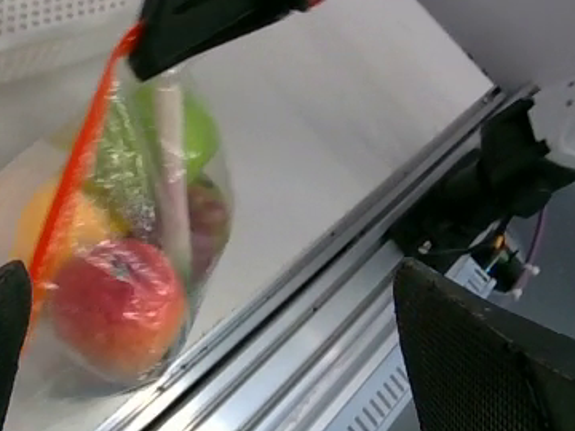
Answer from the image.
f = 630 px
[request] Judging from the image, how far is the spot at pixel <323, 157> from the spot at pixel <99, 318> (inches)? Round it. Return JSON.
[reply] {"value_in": 16}
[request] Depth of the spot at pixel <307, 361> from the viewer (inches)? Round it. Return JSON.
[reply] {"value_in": 21}
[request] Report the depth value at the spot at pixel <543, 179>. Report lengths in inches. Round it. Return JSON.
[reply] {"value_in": 23}
